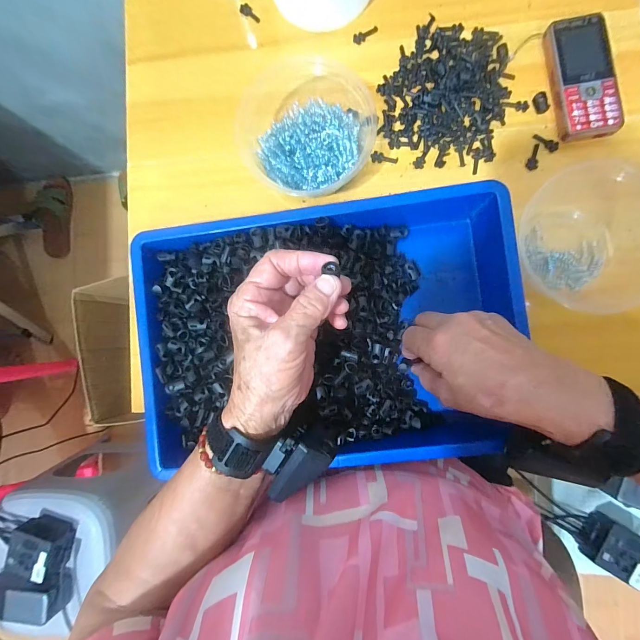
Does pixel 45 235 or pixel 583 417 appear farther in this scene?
pixel 45 235

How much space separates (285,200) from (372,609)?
0.389 m

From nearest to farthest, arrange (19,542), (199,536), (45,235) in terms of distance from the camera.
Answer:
(199,536) < (19,542) < (45,235)

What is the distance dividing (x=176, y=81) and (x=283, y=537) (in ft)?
1.683

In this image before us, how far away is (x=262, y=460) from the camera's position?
253 millimetres

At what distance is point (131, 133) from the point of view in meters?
0.407

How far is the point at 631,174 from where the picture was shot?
33.6 centimetres

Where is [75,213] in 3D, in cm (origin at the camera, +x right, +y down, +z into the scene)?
(-72.4, -31.4, 98.6)

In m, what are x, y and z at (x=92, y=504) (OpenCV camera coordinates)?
(-0.441, 0.359, 0.627)

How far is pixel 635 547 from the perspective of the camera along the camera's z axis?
482mm

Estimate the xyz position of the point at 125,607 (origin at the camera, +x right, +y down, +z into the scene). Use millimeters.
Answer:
(-142, 210, 233)

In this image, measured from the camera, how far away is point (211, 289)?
1.072 ft

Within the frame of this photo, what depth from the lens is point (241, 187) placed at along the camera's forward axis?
0.403 meters

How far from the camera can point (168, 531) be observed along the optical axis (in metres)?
0.247

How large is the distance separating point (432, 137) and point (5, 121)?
1.007 meters

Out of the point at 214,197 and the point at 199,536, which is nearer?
the point at 199,536

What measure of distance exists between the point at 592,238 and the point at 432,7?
1.049ft

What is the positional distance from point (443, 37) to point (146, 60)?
0.352 metres

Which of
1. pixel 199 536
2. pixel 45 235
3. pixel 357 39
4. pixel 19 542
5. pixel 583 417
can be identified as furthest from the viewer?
pixel 45 235

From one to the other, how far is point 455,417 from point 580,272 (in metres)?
0.201

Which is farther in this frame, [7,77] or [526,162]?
[7,77]

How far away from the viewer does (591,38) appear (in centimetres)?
34.2

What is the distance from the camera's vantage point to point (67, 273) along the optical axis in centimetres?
96.8
